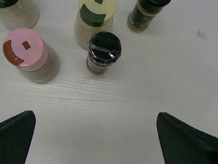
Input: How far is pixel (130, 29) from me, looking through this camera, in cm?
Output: 36.9 cm
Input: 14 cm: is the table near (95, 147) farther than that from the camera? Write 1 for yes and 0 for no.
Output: 1
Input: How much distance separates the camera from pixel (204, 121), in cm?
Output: 36.6 cm
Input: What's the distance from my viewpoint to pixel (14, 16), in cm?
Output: 29.0 cm
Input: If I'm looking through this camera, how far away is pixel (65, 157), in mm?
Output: 328 mm
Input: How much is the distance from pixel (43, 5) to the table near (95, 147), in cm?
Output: 25.5 cm
